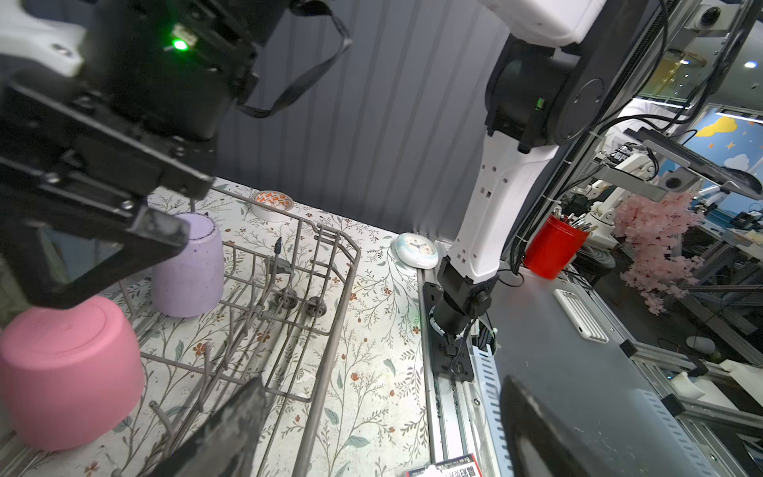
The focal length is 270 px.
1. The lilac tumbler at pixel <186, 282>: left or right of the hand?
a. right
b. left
b.
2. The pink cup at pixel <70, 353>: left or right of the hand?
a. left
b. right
a.
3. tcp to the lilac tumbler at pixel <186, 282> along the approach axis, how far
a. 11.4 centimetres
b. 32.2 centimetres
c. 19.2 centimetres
c.
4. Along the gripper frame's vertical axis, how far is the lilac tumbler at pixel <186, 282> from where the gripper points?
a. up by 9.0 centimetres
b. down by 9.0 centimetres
b.
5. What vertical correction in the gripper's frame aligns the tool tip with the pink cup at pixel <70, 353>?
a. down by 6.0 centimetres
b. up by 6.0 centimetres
a.
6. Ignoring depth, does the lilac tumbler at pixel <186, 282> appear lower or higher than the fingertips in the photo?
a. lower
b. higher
b.
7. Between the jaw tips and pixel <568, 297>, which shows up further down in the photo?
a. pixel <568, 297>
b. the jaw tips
b.
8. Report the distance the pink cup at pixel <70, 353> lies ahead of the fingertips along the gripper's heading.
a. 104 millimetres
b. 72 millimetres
b.
